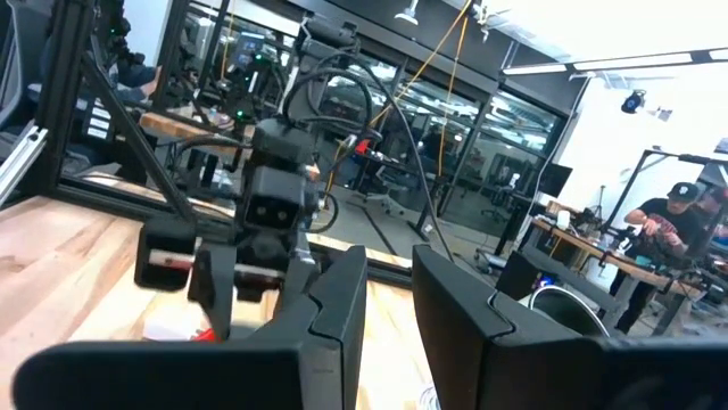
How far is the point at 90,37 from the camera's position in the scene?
53.6 cm

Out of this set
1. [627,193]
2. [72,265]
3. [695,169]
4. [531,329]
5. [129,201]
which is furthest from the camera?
[627,193]

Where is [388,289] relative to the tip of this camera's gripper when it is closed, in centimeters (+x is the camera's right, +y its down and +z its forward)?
(4.0, 15.4, 61.8)

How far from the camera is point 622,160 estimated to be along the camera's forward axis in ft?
12.987

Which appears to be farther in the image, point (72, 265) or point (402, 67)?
point (402, 67)

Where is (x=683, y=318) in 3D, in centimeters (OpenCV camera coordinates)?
(253.9, 92.5, 290.8)

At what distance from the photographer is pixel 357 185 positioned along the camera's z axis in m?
4.566

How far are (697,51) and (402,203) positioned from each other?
3189 mm

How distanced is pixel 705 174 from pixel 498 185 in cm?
208.6

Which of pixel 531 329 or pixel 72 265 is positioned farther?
pixel 72 265

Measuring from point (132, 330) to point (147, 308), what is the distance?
42 millimetres

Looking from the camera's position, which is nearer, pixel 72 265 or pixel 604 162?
pixel 72 265

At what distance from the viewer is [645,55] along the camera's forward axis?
3672mm

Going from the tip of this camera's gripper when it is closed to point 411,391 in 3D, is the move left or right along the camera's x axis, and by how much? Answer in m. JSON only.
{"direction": "right", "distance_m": 0.050}

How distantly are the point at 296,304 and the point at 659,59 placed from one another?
4777 mm

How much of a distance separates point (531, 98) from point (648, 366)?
5.363 meters

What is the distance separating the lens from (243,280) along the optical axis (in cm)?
31.8

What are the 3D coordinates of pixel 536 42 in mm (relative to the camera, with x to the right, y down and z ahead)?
(2144, -1955, 4541)

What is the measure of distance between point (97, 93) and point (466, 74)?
460.8 centimetres

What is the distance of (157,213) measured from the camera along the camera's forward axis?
62.9 centimetres

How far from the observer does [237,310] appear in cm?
48.8

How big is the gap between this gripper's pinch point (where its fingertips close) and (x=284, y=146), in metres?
0.267

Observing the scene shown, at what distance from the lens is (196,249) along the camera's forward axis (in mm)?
299

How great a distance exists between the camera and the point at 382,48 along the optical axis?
14.300 ft

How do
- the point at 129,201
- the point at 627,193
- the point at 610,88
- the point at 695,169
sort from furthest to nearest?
the point at 610,88
the point at 627,193
the point at 695,169
the point at 129,201

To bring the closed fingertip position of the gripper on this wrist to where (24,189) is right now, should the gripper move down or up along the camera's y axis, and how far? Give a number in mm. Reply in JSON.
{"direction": "up", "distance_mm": 36}

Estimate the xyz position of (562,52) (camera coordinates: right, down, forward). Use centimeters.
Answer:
(246.0, -182.4, 452.4)
